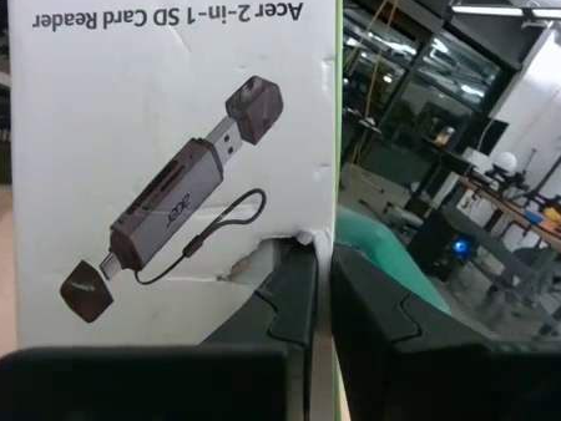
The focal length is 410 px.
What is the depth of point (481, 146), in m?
3.987
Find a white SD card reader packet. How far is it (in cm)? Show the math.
Position in the image: (173, 65)
Edge pixels: (13, 159), (334, 159)
Span in the image = 334 − 13 = 321 px
Real span ≈ 8.1 cm
Depth = focal length × real span / span in the image = 410 × 8.1 / 321 = 10.3 cm
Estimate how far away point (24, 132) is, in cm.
10.2
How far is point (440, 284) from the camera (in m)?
3.335
